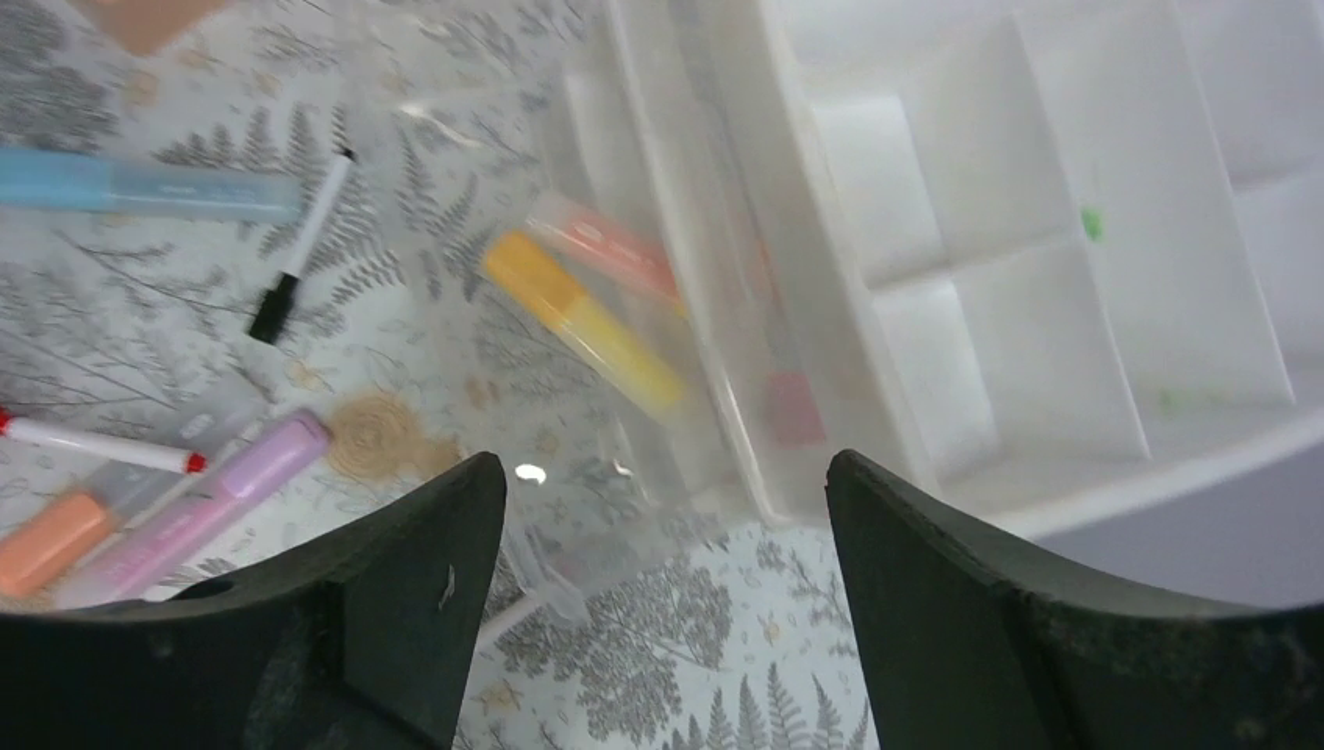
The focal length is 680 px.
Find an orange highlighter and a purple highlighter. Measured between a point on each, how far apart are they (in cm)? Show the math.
Orange highlighter: at (522, 269), depth ≈ 27.9 cm
Purple highlighter: at (177, 532), depth ≈ 28.9 cm
Offset in the image plane ≈ 18.8 cm
Depth offset = 28.9 - 27.9 = 1.0 cm
Total distance = √(offset in the image plane² + depth offset²) = √(18.8² + 1.0²) = 18.8 cm
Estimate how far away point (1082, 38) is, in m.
0.204
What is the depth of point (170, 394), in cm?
30.4
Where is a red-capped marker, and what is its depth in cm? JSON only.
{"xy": [130, 452], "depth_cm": 27.9}
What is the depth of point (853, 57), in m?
0.205
